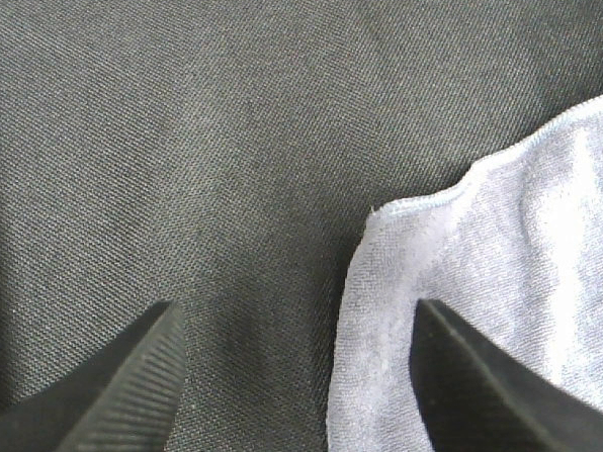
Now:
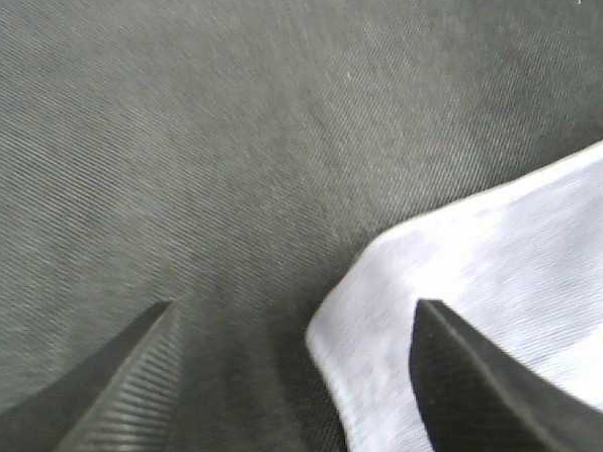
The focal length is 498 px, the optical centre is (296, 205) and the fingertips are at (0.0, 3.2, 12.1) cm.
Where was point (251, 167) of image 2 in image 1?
[307, 79]
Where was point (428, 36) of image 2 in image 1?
out of view
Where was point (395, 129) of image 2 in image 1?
[452, 44]
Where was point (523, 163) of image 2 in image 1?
[580, 79]
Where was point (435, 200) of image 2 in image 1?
[488, 116]
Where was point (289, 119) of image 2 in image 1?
[345, 31]
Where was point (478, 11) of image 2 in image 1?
out of view
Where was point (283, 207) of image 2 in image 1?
[339, 120]
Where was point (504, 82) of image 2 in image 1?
out of view
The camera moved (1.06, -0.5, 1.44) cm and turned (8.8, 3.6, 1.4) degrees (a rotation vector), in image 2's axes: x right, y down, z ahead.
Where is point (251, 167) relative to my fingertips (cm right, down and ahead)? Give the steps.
In image 1: (307, 79)
Lens distortion: small
Corrected for the turn = (307, 79) rotated by (-8.8, -3.6, -1.4) degrees = (274, 158)
Disparity in x = 274 - 251 = 23 px
Pixels from centre = 274 - 296 = -22 px
Depth = (focal length * move right - pixels from centre * move ahead) / disparity = (498 * 1.06 - (-22) * 1.44) / 23 = (527.88 - (-31.68)) / 23 = 559.56 / 23 = 24.3 cm
Right of the camera = (x - centre x) * depth / focal length = (251 - 296) * 24.3 / 498 = -2.2 cm
Down from the camera = (y - centre y) * depth / focal length = (167 - 205) * 24.3 / 498 = -1.9 cm
From the fingertips = (right, down, depth) - fingertips = (-2.2, -1.9, 24.3) - (0.0, 3.2, 12.1) = (-2.2, -5.1, 12.2) cm
Between the fingers? no
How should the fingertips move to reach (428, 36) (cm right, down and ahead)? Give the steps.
In image 1: out of view, so can't triangulate
Depth by eye ~ 27.8 cm
Right of the camera ~ 7.3 cm
Down from the camera ~ -9.3 cm
From the fingertips = (right, down, depth) - fingertips = (7.3, -9.3, 27.8) - (0.0, 3.2, 12.1) = (7.3, -12.5, 15.7) cm
Between the fingers? no
